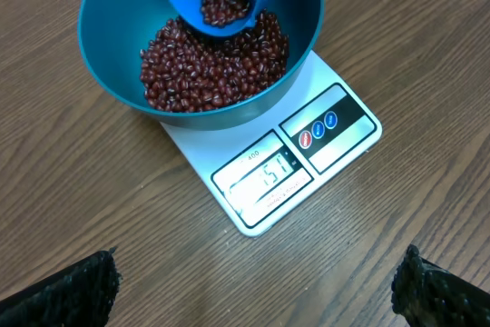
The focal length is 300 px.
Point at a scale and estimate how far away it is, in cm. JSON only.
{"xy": [263, 162], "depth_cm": 24.8}
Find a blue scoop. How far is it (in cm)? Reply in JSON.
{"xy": [243, 23], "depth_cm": 23.6}
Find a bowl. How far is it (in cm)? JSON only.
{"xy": [120, 24], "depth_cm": 23.2}
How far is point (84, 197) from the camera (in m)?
0.266
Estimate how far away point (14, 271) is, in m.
0.249
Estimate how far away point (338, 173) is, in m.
0.257
